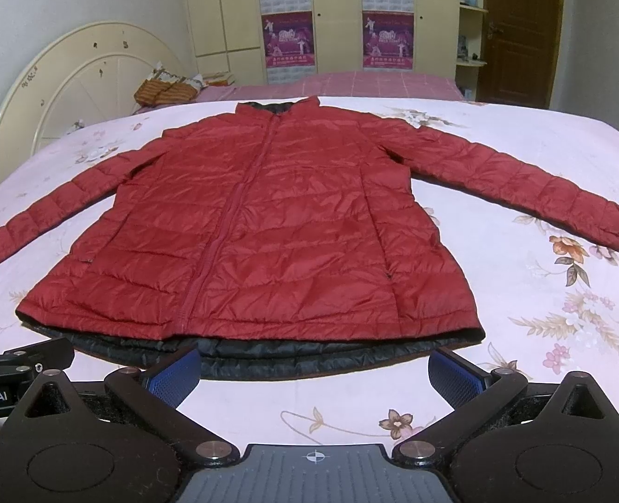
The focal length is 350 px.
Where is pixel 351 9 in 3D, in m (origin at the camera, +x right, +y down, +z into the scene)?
(0.270, -1.651, 1.945)

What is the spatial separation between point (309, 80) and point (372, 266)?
1.833 meters

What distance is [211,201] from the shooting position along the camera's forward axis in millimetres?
385

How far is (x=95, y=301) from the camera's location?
280mm

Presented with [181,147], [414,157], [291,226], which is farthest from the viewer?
[181,147]

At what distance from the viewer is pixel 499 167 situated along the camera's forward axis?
44.3 centimetres

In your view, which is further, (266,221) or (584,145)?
(584,145)

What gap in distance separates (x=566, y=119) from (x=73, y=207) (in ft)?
3.576

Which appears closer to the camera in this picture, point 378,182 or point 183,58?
point 378,182

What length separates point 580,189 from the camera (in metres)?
0.394

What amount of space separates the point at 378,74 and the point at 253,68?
3.092ft

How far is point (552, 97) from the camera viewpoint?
240.3 centimetres

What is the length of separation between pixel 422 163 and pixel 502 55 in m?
2.812

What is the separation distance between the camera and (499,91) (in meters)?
2.485

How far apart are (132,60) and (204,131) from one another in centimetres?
143.9

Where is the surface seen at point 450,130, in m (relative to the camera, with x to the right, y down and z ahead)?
(0.264, -0.232, 0.593)

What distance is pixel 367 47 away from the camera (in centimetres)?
212.0

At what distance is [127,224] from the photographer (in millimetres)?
383

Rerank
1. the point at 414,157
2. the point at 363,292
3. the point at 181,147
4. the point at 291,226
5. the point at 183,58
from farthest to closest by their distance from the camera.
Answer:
the point at 183,58 > the point at 181,147 > the point at 414,157 > the point at 291,226 > the point at 363,292

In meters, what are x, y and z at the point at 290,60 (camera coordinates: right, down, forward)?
(-0.142, -1.368, 2.230)

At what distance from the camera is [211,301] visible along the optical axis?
0.867 ft

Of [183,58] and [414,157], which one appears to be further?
[183,58]

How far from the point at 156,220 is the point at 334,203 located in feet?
0.674
